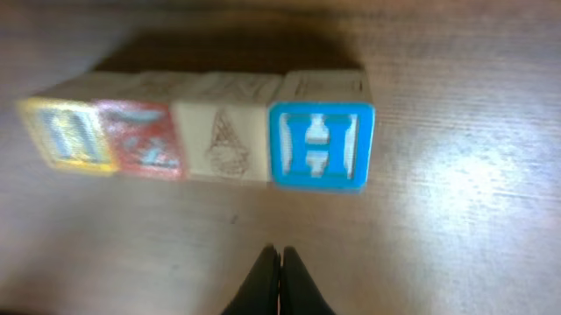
the surface at (80,217) camera range: 190mm.
camera-to-surface at (500,46) distance: 90mm.
distance from the surface at (74,231) to the surface at (500,46): 258mm.
